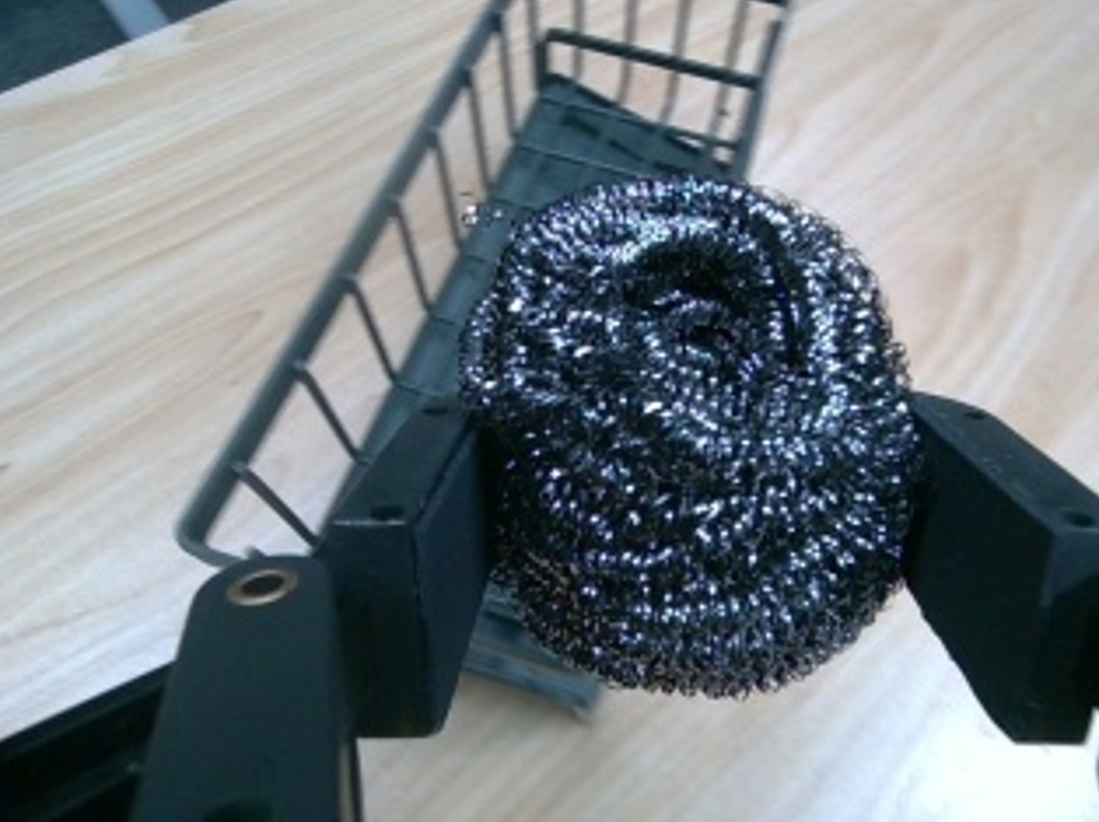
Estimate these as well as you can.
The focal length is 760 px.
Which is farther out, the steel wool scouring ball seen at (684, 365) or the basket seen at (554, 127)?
the basket
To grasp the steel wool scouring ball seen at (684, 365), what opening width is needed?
4.7 centimeters
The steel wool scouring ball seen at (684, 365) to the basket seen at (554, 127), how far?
23.1 centimeters
